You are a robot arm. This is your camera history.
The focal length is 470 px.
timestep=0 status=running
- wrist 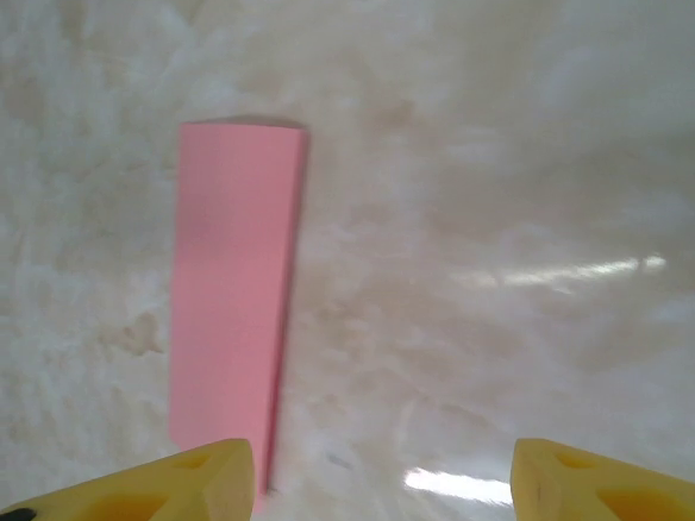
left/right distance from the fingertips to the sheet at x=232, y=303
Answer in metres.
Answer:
left: 0.076
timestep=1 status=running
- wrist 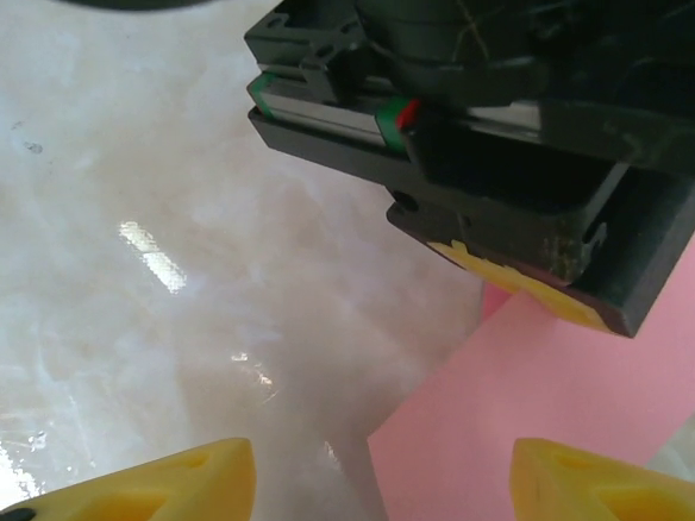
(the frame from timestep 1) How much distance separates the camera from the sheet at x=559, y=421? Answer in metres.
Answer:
0.165
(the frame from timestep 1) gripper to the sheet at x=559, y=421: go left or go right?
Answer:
right
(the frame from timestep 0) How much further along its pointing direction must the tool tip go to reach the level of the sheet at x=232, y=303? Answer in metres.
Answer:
0.142
